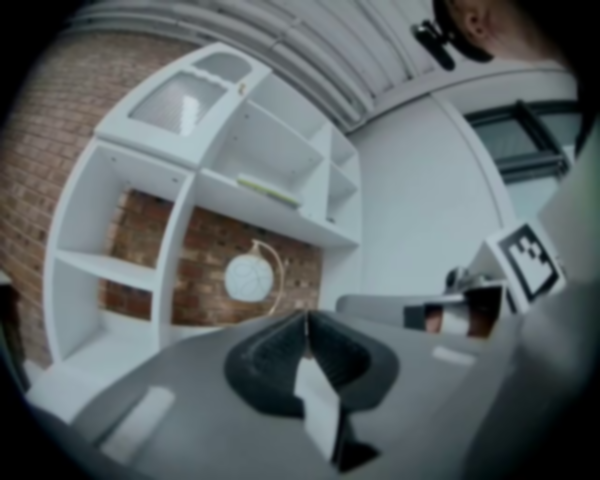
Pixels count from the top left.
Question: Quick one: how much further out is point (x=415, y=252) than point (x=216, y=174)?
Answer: 34.8 centimetres

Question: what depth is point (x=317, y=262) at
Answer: 86.8 centimetres

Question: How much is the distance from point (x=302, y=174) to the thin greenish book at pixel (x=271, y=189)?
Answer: 38.5 centimetres

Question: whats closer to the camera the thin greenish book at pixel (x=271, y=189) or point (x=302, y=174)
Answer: the thin greenish book at pixel (x=271, y=189)

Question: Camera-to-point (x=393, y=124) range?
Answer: 90.5 centimetres

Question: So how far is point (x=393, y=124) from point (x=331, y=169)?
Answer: 98.4 centimetres

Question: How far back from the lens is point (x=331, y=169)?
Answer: 62.3 centimetres

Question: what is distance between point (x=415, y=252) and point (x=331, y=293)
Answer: 50.3 centimetres

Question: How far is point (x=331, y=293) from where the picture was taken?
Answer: 69.8 centimetres

